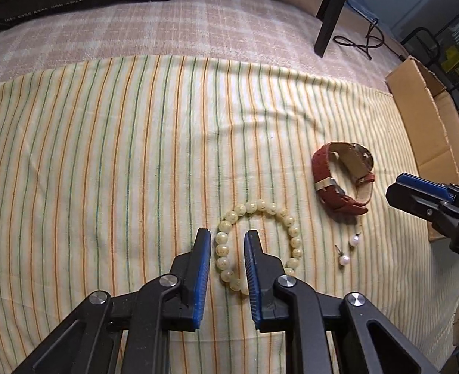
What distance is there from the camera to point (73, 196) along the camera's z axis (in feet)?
0.37

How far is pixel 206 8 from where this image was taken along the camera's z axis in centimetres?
19.5

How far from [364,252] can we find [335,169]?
7.6cm

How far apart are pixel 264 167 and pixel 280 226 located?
4.1 centimetres

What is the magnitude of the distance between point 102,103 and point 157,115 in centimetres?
4.0

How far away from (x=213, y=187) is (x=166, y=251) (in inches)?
1.91

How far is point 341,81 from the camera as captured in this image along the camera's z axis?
8.20 inches

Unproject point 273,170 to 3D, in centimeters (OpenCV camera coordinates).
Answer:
(3.1, -1.1, 15.9)

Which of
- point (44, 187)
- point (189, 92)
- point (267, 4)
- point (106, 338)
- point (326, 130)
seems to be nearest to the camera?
point (106, 338)

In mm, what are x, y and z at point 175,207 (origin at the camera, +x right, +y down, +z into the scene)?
(-31, 12, 132)

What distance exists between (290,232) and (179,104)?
11.6cm

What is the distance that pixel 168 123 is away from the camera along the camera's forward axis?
144 mm

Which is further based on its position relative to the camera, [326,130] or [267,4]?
[267,4]

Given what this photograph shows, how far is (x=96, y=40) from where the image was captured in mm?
145

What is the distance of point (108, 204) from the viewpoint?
12.0cm

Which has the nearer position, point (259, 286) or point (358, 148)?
point (259, 286)

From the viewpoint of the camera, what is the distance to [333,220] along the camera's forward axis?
0.16 metres

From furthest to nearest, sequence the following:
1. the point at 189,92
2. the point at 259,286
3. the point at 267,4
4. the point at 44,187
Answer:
the point at 267,4 > the point at 189,92 > the point at 44,187 > the point at 259,286

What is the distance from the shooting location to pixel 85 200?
115 mm

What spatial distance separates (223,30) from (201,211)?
17.8cm

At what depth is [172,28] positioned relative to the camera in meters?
0.17

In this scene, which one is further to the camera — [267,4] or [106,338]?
[267,4]

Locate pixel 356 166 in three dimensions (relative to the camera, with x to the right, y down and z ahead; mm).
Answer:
(109, -16, 175)
